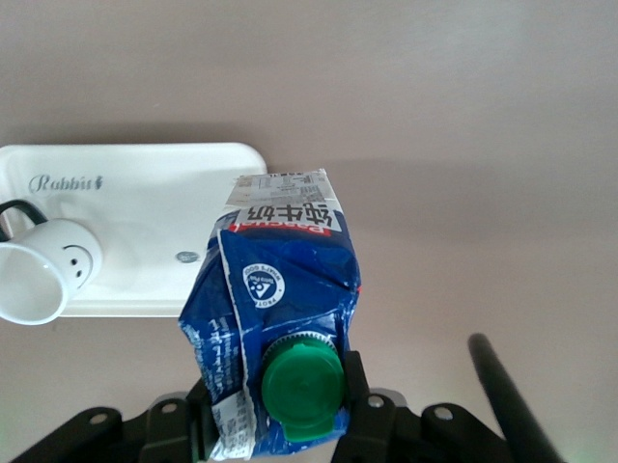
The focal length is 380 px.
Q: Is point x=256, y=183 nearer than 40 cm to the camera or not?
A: Yes
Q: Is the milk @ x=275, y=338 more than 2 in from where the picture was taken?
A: Yes
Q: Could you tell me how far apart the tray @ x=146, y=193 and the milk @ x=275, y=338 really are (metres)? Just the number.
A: 0.359
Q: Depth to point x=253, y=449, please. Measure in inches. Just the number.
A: 5.1
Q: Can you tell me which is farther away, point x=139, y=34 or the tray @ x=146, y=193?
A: tray @ x=146, y=193
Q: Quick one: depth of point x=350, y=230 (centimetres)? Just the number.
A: 44.9
